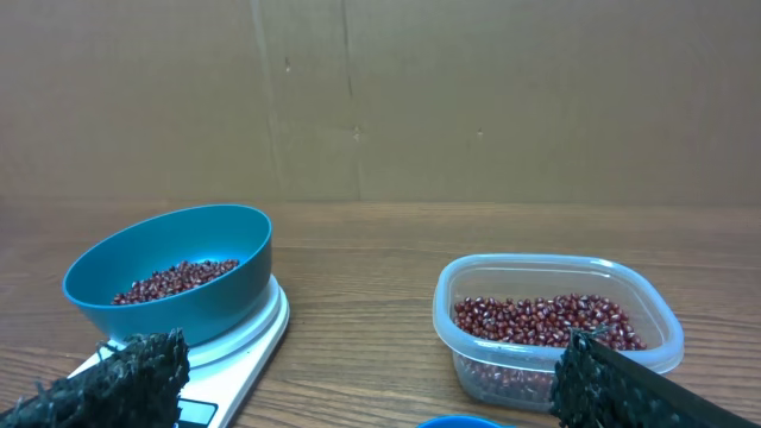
[request] Looking at the image, is the bowl at (212,232) situated on the gripper's left or right?
[reply] Left.
[request] What distance separates the bowl at (212,232) from the camera, in mm?
[reply] 413mm.
